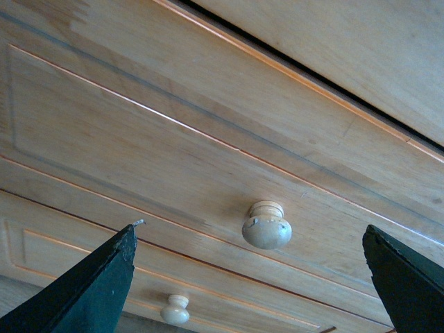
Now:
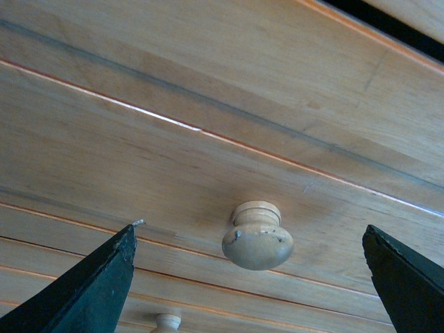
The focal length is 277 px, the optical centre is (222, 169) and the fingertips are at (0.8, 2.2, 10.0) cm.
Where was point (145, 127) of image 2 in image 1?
[203, 144]
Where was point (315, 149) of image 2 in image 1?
[311, 168]
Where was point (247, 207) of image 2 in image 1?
[261, 204]
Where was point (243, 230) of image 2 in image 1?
[259, 218]
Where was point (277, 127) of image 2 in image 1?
[288, 152]
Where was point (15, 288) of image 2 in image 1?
[57, 260]
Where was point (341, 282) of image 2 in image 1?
[323, 273]
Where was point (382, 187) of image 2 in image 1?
[354, 198]
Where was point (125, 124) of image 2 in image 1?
[191, 141]
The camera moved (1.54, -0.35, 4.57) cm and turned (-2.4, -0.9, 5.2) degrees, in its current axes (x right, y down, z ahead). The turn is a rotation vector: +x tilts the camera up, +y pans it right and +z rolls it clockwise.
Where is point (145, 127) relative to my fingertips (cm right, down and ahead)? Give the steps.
Same point in image 1: (203, 144)
Lens distortion: small
Corrected for the turn = (203, 144) rotated by (2.4, 0.9, -5.2) degrees = (205, 134)
Shift in x = 205 − 145 = 60 px
Pixels from centre = 205 − 222 = -17 px
Depth = (focal length × move right − pixels from centre × move ahead) ÷ shift = (277 × 1.54 − (-17) × 4.57) ÷ 60 = (426.58 − (-77.69)) ÷ 60 = 504.27 ÷ 60 = 8.4 cm
Right of the camera = (x − centre x) × depth ÷ focal length = (145 − 222) × 8.4 ÷ 277 = -2.3 cm
Down from the camera = (y − centre y) × depth ÷ focal length = (127 − 169) × 8.4 ÷ 277 = -1.3 cm
Offset = (right, down, depth) − fingertips = (-2.3, -1.3, 8.4) − (0.8, 2.2, 10.0) = (-3.1, -3.5, -1.6) cm
Between the fingers? no
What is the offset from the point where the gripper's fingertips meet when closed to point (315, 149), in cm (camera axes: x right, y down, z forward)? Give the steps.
Same point in image 1: (311, 168)
Lens distortion: small
Corrected for the turn = (311, 168) rotated by (2.4, 0.9, -5.2) degrees = (315, 148)
Shift in y = 148 − 149 = -1 px, too small to triangulate
Depth ≈ 8.6 cm
Right of the camera = (x − centre x) × depth ÷ focal length = (315 − 222) × 8.6 ÷ 277 = 2.9 cm
Down from the camera = (y − centre y) × depth ÷ focal length = (149 − 169) × 8.6 ÷ 277 = -0.6 cm
Offset = (right, down, depth) − fingertips = (2.9, -0.6, 8.6) − (0.8, 2.2, 10.0) = (2.1, -2.8, -1.4) cm
Between the fingers? no
